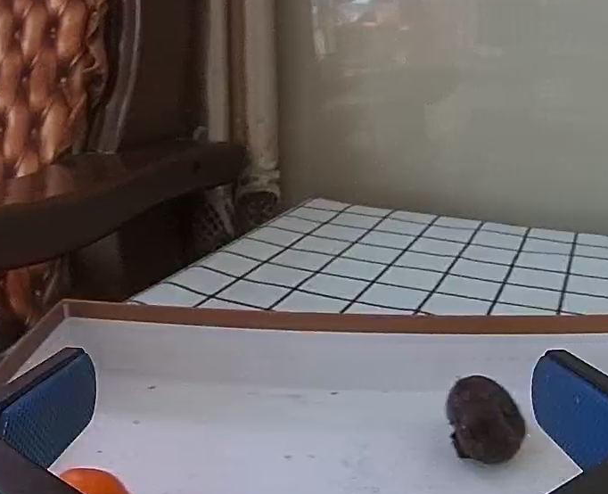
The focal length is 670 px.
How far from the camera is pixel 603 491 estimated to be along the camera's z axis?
0.232 ft

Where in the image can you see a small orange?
(99,492)

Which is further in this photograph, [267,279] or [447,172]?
[447,172]

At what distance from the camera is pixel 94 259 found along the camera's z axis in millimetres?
596

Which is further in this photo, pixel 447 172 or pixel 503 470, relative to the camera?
pixel 447 172

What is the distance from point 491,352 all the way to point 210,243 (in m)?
0.47

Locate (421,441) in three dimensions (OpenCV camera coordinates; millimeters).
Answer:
(55, 92, 303)

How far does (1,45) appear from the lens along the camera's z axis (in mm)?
644

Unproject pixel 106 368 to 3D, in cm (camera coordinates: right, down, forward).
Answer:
(-10.8, 6.8, 35.2)

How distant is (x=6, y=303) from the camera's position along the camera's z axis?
0.63 m

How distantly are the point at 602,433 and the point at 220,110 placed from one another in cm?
65.5

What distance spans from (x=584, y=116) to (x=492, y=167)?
109 mm

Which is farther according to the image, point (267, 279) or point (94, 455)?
point (267, 279)

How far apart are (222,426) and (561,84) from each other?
47.7 cm

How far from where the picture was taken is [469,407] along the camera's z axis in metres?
0.28

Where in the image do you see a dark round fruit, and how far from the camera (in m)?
[487,416], 0.274 m

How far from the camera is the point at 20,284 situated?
0.62m

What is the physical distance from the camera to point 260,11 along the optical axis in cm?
68.7

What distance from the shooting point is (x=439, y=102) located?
26.23 inches
